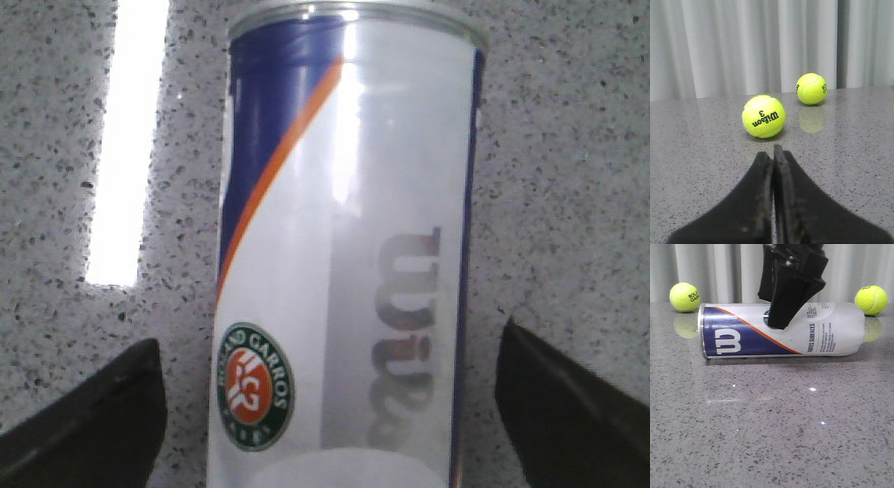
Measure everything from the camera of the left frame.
[request] Tell which is farther away: the green-red emblem at pixel column 255, row 386 or point column 496, row 81.
[reply] point column 496, row 81
[request] Estimate depth: the can at pixel column 344, row 202. (in mm) No need to be exact.
[reply] 95 mm
[request] depth from camera for point column 561, row 145
(in mm) No need to be exact.
[reply] 203 mm
[request] When you look at this photo, can you tell me which of the two, point column 235, row 59 or point column 42, row 56, is positioned farther away from the camera that took it?
[reply] point column 42, row 56
[request] point column 123, row 34 vs point column 374, row 446, which is further away
[reply] point column 123, row 34
[request] Checking: how far is point column 374, row 408 from my camera right now, in mm? No need to be exact.
[reply] 98 mm
[request] What's the straight distance from the green-red emblem at pixel column 255, row 386 over to point column 374, row 446, in mm? No need to be exact.
[reply] 26 mm
[request] What's the 3D distance the can at pixel column 344, row 202 to point column 374, row 408, in mm? No need to be exact.
[reply] 40 mm
